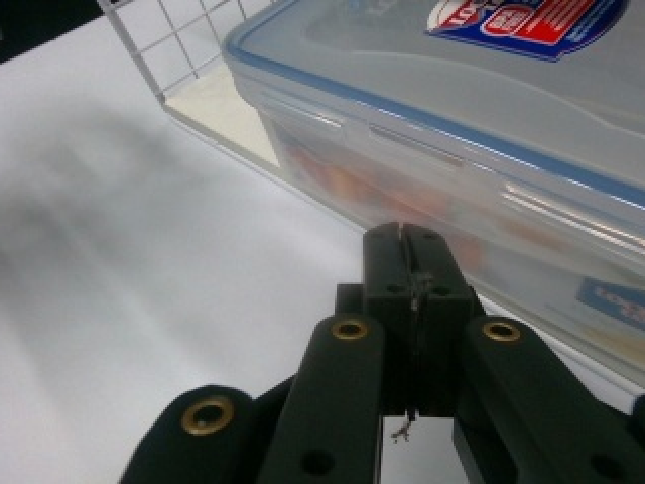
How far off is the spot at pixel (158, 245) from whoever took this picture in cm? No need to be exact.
22 cm, roughly.
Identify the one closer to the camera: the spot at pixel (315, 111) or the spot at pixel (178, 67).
That's the spot at pixel (315, 111).
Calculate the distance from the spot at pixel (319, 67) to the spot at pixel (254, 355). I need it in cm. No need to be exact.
Around 11 cm.
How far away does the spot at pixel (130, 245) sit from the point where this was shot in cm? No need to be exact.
Depth: 23 cm.
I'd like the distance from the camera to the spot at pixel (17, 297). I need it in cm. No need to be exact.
About 22 cm.
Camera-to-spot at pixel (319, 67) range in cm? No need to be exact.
About 15 cm from the camera.
